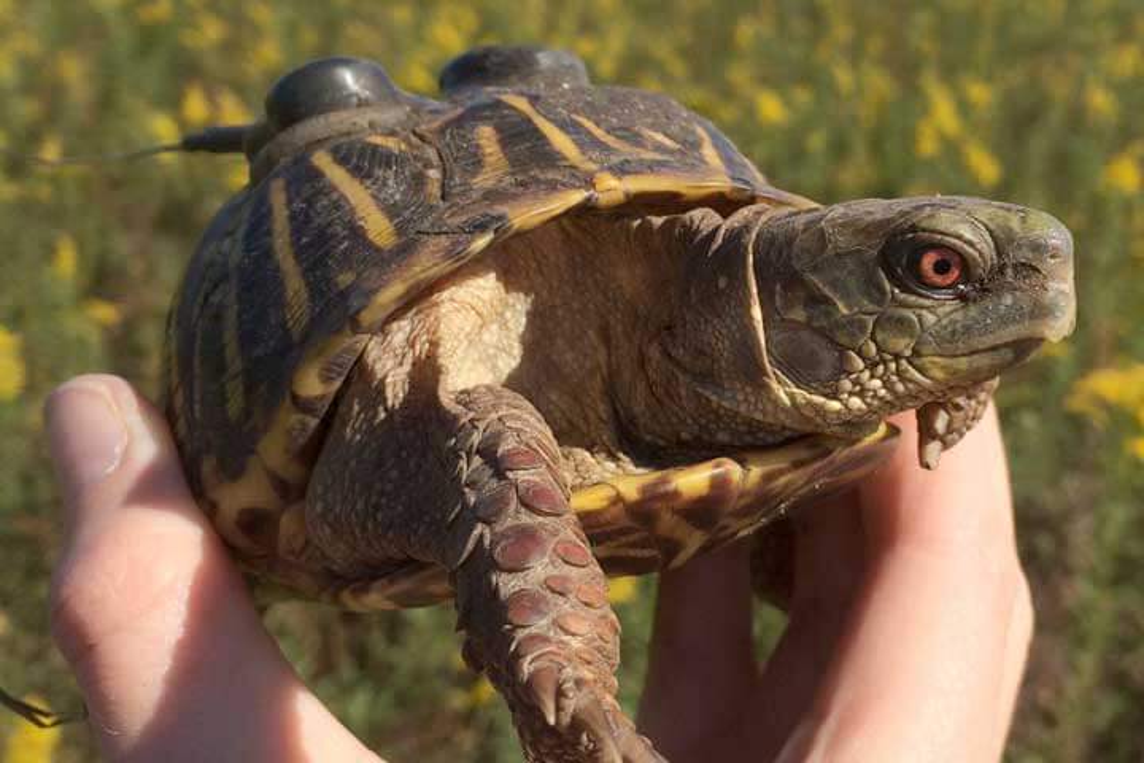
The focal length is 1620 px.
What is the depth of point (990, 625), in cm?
26.5
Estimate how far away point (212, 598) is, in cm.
23.9
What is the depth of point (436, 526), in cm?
21.0
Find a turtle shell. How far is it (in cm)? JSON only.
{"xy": [394, 250], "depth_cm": 22.0}
